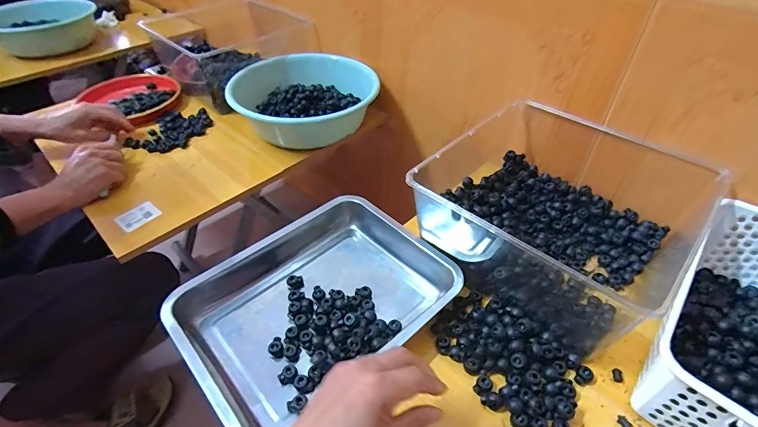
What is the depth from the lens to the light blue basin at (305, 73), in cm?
82.9
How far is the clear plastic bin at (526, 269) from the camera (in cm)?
55.4
